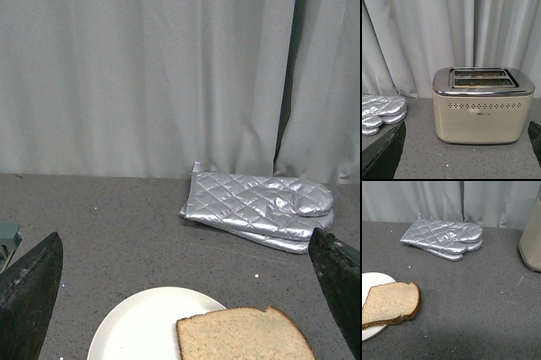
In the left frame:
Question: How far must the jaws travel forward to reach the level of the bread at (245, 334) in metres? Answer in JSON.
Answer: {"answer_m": 0.121}

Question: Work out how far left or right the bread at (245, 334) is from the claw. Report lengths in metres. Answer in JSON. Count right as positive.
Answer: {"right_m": 0.090}

